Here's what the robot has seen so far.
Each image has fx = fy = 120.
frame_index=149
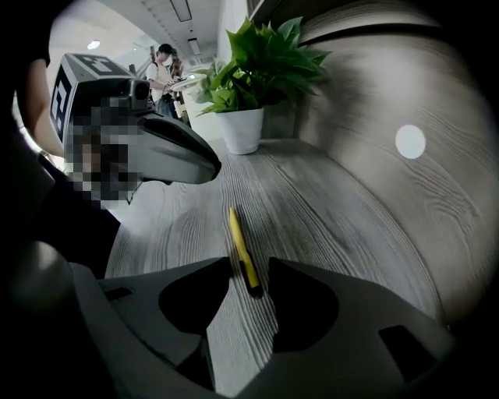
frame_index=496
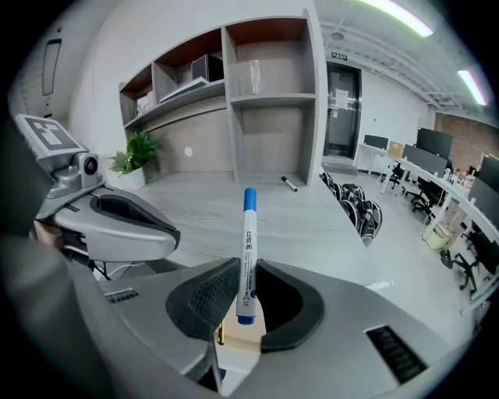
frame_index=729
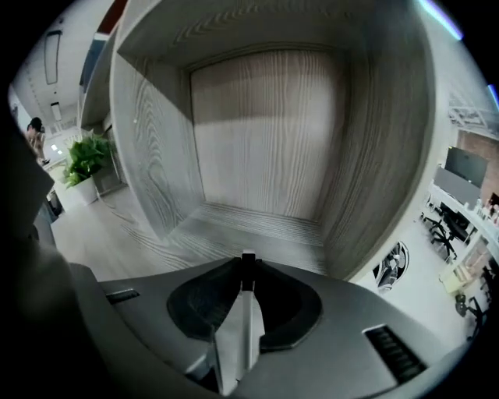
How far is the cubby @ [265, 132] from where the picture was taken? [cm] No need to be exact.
Approx. 16 centimeters.
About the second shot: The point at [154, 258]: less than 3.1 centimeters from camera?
No.
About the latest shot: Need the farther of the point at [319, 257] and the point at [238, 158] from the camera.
The point at [238, 158].
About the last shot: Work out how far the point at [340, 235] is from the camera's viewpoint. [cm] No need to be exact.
Approx. 10 centimeters.
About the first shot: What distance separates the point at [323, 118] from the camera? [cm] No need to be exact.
Approx. 22 centimeters.
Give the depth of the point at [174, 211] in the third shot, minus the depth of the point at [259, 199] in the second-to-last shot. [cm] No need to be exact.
-14 centimeters.
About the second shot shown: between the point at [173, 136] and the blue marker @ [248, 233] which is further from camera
The point at [173, 136].
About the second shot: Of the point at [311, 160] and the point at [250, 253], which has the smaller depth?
The point at [250, 253].
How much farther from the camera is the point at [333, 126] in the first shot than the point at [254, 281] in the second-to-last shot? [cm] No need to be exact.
11 centimeters.
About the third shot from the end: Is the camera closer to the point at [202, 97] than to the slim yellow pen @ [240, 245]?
No.
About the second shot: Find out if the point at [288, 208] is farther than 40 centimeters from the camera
No.
